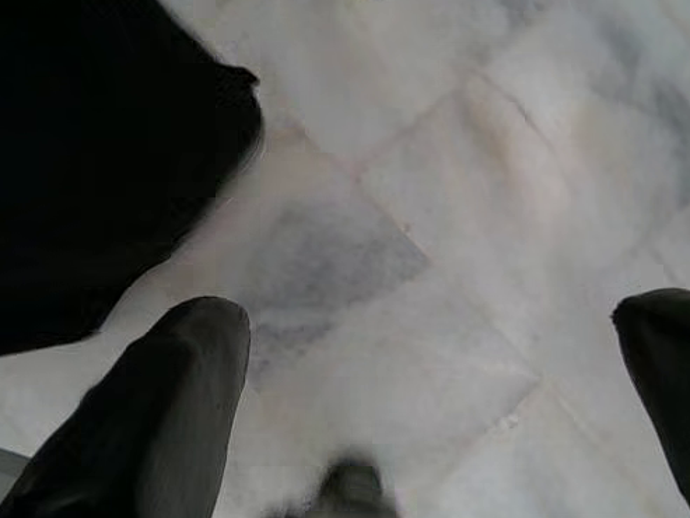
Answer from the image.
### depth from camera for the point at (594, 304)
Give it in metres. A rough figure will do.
0.63 metres or so.

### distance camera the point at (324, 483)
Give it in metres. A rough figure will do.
Looks like 0.60 metres.

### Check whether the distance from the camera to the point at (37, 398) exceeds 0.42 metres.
yep

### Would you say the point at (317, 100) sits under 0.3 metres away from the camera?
nope

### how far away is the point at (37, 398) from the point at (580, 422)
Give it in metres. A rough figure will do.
About 0.61 metres apart.

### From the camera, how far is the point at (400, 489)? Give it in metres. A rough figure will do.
That's 0.62 metres.

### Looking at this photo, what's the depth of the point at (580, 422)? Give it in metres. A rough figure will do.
0.61 metres from the camera.

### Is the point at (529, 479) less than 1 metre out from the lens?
yep

